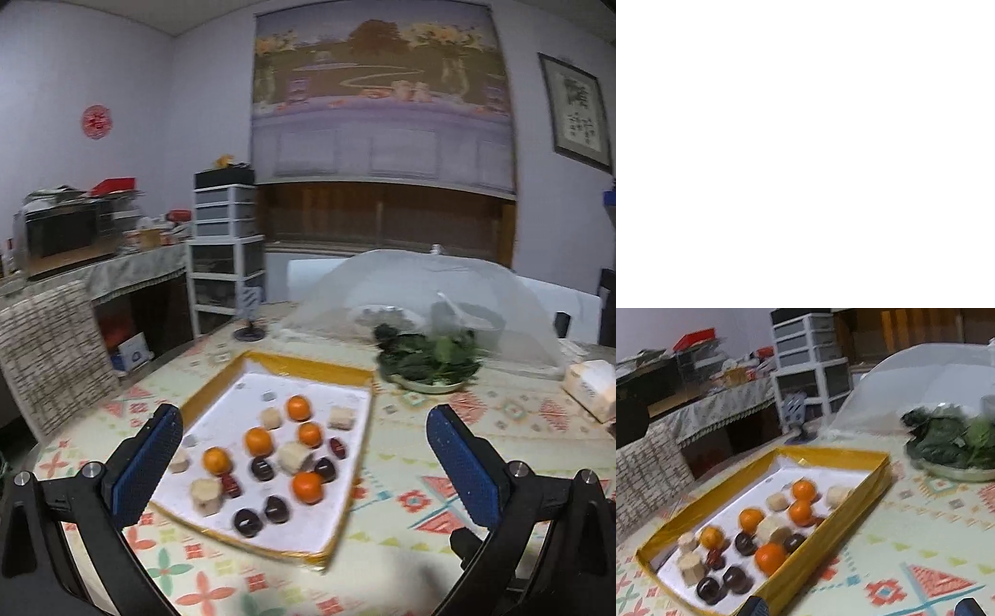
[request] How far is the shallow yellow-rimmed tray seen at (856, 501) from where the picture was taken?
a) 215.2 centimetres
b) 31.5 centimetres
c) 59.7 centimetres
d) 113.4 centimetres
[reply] b)
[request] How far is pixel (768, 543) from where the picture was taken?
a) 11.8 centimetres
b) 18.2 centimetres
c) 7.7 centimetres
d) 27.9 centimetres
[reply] d)
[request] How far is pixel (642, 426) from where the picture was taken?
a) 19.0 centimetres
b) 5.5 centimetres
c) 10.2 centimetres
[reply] c)
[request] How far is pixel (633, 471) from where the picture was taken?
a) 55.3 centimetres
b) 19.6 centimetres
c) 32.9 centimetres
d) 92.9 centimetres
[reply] d)
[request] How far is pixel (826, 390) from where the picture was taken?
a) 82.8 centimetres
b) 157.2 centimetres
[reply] b)
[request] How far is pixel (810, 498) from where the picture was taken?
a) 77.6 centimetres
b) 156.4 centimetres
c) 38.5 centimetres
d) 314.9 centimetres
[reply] c)
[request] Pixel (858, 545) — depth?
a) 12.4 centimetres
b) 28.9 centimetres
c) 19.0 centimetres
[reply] b)
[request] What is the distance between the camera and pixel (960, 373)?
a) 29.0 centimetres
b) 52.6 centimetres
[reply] b)
